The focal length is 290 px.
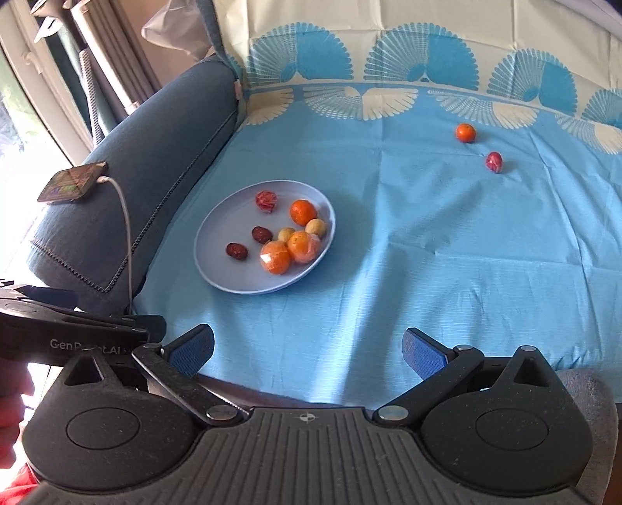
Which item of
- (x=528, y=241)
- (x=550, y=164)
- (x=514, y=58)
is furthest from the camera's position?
(x=514, y=58)

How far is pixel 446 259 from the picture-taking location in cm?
32.9

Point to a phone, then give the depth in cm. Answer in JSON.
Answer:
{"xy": [74, 182], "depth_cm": 33.4}

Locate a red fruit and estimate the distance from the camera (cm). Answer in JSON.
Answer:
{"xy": [494, 161], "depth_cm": 38.0}

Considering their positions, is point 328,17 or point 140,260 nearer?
point 140,260

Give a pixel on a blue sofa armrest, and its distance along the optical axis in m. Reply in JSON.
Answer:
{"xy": [147, 175], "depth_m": 0.414}

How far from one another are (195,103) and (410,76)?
0.48 meters

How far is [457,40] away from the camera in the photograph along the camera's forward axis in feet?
1.46

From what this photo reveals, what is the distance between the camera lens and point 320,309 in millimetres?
329

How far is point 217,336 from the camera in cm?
33.1

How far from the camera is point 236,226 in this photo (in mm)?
419

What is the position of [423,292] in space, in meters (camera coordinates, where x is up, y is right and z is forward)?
(-0.036, 0.130, 0.311)

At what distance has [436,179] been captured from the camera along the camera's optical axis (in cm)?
40.7

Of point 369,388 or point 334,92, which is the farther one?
point 334,92

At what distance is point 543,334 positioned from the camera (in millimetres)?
241

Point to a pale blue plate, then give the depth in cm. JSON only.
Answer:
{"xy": [218, 272], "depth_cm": 37.3}

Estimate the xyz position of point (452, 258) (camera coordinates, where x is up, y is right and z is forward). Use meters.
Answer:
(0.002, 0.176, 0.327)

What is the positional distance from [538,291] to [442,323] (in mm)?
138

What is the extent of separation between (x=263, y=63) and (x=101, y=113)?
54.9 centimetres

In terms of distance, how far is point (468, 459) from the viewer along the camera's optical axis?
1.52 inches

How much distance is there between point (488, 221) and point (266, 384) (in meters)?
0.35
